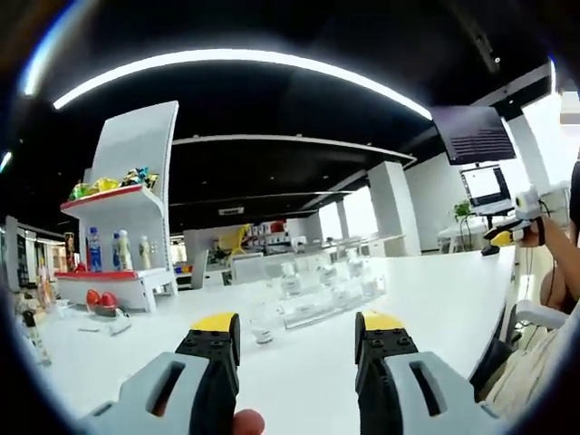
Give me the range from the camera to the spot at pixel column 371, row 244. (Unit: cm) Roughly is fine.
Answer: 318 cm.
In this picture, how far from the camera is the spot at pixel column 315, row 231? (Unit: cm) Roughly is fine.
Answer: 600 cm.
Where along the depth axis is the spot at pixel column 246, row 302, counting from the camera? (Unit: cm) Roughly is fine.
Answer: 70 cm.
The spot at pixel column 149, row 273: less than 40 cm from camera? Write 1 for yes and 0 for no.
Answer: 0
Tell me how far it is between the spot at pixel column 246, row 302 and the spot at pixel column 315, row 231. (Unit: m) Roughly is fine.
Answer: 5.36 m.
